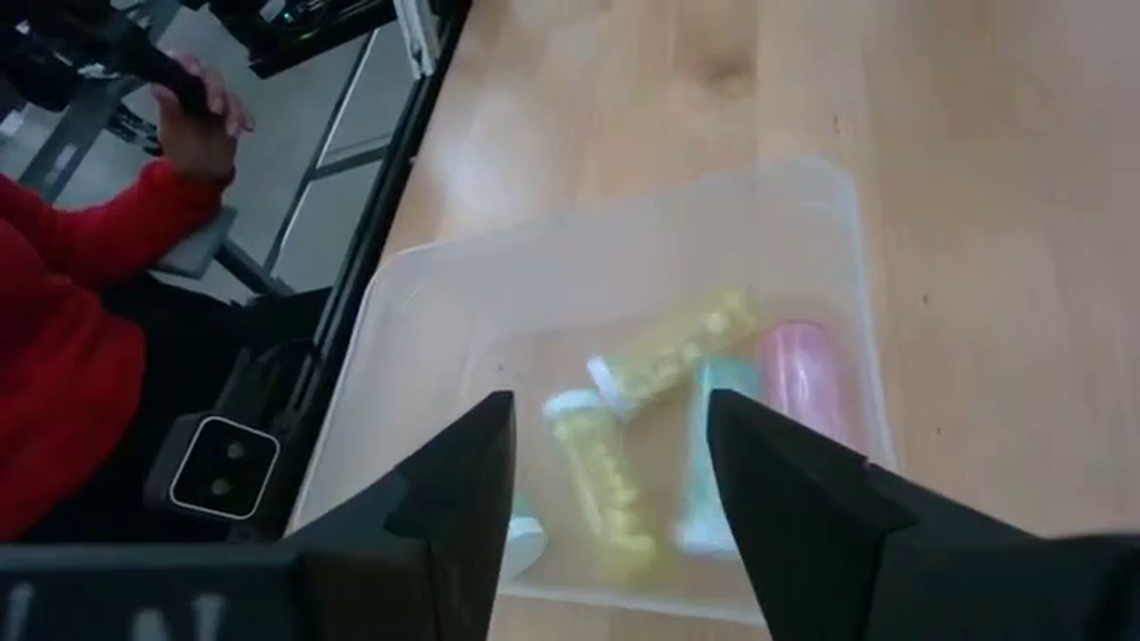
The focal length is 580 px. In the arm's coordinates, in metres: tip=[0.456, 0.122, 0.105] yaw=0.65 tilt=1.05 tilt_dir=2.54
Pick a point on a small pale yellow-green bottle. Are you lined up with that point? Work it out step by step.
Small pale yellow-green bottle: at (579, 417)
Going straight down, the gripper lands at: (762, 548)
Offset right in the image ≈ -0.055 m
Offset up in the image ≈ 0.050 m
Image right, in the arm's axes = (cos(yaw), sin(yaw)) = (cos(0.65), sin(0.65)) = (0.796, 0.605)
Image up, in the arm's axes = (-sin(yaw), cos(yaw)) = (-0.605, 0.796)
Move = offset right * image right + offset up * image up = -0.055 * (0.796, 0.605) + 0.050 * (-0.605, 0.796) = (-0.074, 0.007) m
Goal = tip + move = (0.456, 0.122) + (-0.074, 0.007) = (0.382, 0.129) m
Distance to move = sqrt((-0.074)^2 + 0.007^2) = 0.074 m
Lined up (within 0.02 m)? 0.074 >= 0.02, so no
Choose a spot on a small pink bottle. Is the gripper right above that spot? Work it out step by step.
Small pink bottle: at (802, 364)
Going straight down, the gripper lands at: (762, 548)
Offset right in the image ≈ 0.026 m
Offset up in the image ≈ 0.057 m
Image right, in the arm's axes = (cos(yaw), sin(yaw)) = (cos(0.65), sin(0.65)) = (0.796, 0.605)
Image up, in the arm's axes = (-sin(yaw), cos(yaw)) = (-0.605, 0.796)
Move = offset right * image right + offset up * image up = 0.026 * (0.796, 0.605) + 0.057 * (-0.605, 0.796) = (-0.014, 0.061) m
Goal = tip + move = (0.456, 0.122) + (-0.014, 0.061) = (0.442, 0.183) m
Distance to move = sqrt((-0.014)^2 + 0.061^2) = 0.063 m
Lined up (within 0.02 m)? 0.063 >= 0.02, so no
